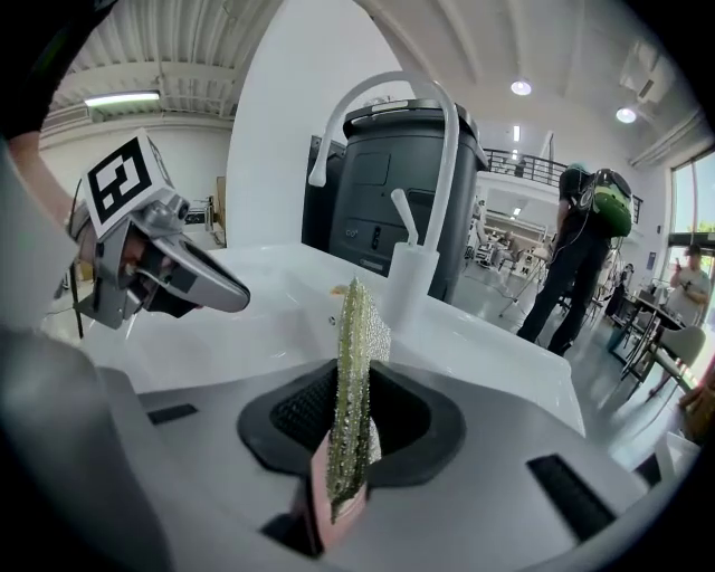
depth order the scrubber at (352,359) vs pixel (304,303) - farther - pixel (304,303)
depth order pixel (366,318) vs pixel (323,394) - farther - pixel (366,318)
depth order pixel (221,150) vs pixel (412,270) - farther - pixel (221,150)
